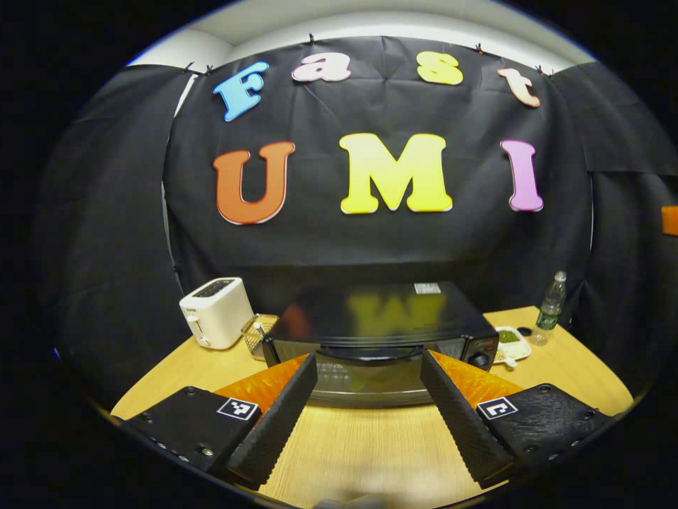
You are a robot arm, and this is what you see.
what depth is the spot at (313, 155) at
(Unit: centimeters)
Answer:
60.3 centimeters.
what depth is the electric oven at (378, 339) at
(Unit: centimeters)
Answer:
24.6 centimeters.
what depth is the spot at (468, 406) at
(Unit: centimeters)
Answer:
6.0 centimeters.
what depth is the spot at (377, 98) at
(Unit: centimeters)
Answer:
53.5 centimeters.
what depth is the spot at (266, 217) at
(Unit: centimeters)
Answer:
65.3 centimeters.
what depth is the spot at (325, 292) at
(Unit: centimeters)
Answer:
40.5 centimeters.
